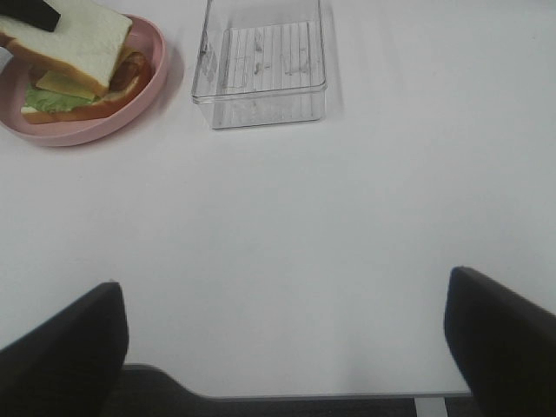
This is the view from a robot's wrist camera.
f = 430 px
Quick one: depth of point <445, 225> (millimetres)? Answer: 356 mm.
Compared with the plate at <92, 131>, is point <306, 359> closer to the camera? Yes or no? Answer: Yes.
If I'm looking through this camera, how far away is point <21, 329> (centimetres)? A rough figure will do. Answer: 35 cm.
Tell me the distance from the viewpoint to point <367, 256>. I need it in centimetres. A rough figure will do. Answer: 35 cm.
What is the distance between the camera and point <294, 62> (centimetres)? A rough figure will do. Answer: 50 cm.
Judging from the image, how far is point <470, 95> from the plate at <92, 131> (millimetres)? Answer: 380 mm.
